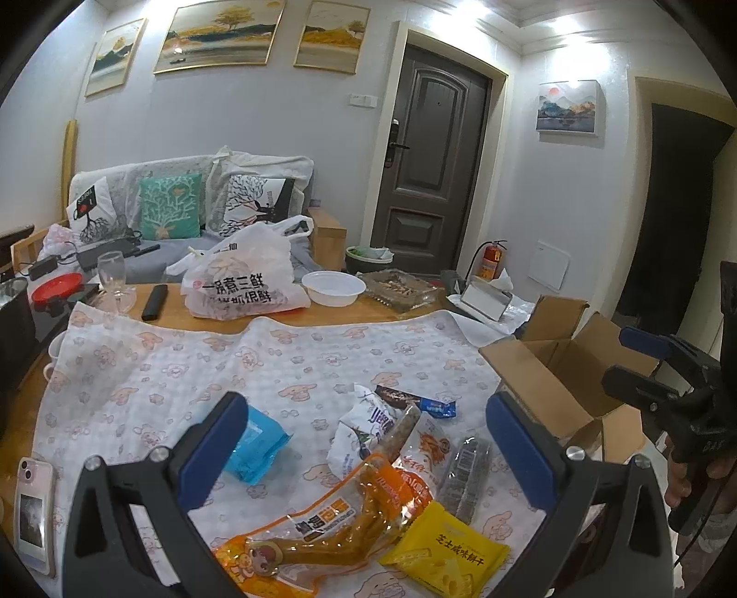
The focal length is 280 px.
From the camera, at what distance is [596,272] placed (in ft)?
4.219

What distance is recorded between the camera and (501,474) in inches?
10.34

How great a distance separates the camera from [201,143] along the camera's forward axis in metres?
1.265

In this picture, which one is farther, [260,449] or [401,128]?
[401,128]

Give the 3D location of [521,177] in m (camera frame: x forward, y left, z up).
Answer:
(1.781, -1.199, 1.044)

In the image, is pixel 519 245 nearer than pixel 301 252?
No

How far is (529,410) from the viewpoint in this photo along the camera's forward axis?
0.218 metres

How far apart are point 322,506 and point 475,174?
251.7cm

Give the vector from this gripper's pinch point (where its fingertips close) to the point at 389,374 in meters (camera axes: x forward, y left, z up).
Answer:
(0.287, -0.034, -0.061)

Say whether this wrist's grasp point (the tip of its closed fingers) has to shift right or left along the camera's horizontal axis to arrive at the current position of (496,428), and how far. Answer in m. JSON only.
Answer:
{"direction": "right", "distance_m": 0.051}

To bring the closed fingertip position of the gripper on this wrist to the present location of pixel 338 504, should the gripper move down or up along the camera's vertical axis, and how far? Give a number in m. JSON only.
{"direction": "down", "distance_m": 0.125}

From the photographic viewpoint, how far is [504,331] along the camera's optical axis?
20.78 inches

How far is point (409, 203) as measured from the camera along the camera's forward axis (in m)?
2.086

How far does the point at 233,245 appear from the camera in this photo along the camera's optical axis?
40.8 centimetres

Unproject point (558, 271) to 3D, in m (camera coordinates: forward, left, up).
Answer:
(1.566, -1.283, 0.265)

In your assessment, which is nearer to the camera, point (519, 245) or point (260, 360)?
point (260, 360)

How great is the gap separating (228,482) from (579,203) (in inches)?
81.26

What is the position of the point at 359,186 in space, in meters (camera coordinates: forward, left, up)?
(1.720, 0.057, 0.813)

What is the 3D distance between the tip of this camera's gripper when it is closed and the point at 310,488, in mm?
175

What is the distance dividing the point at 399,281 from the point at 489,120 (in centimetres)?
209.3

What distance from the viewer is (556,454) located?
0.208ft

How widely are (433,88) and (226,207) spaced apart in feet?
5.824

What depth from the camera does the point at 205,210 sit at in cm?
134.7

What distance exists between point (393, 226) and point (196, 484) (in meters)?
2.209

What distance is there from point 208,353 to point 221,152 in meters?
1.467

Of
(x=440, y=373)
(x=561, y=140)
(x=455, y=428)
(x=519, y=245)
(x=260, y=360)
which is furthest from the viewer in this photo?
(x=519, y=245)

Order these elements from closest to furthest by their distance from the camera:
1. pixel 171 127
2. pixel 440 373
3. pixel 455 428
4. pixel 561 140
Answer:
pixel 455 428, pixel 440 373, pixel 171 127, pixel 561 140
